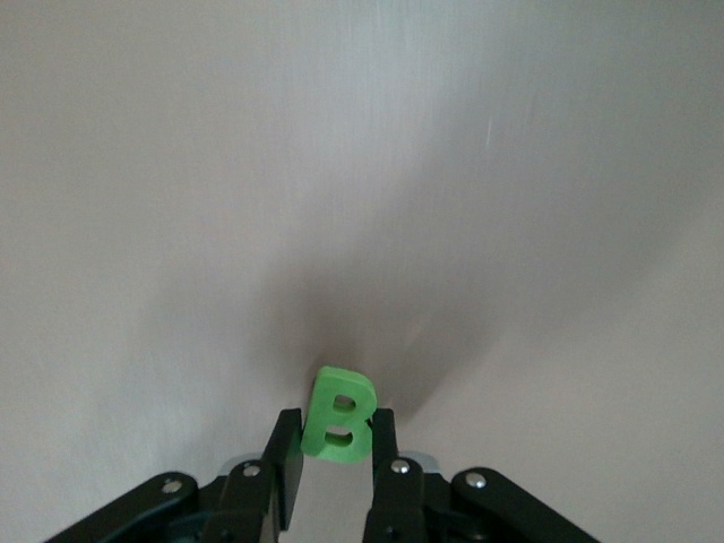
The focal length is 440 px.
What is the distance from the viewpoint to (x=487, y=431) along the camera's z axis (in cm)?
17.4

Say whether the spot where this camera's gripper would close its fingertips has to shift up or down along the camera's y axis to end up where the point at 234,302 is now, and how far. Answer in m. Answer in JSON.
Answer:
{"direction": "up", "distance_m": 0.049}

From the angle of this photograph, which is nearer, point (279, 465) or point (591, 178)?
point (279, 465)

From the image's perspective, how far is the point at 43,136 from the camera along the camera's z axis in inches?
6.13

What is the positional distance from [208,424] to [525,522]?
0.123 meters

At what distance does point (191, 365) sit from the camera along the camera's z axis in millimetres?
167

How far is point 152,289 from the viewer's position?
0.163 metres

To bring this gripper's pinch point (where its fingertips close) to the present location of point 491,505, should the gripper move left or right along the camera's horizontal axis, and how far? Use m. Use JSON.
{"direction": "right", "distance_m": 0.040}

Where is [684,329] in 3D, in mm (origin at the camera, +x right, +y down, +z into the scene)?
(127, 22, 172)

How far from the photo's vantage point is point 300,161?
16.0 cm

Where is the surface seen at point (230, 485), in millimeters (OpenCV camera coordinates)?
(-34, 54, 110)

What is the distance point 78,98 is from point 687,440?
0.269 meters

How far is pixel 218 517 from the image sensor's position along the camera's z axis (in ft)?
0.299

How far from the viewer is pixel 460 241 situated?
0.165m

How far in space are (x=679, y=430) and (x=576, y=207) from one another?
102 mm

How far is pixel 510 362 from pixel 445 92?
0.346ft

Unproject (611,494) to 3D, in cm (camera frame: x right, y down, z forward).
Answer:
(10.2, 9.2, 17.9)

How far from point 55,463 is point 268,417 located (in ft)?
0.281

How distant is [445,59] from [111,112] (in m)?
0.121

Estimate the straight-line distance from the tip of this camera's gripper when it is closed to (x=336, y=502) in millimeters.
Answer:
35

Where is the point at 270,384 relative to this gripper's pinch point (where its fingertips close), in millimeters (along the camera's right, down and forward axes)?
(-25, -17, 5)

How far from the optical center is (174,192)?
16.0 centimetres

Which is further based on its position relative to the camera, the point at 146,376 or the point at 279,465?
the point at 146,376

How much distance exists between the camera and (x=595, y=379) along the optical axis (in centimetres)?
17.3

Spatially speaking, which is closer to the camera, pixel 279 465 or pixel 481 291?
pixel 279 465
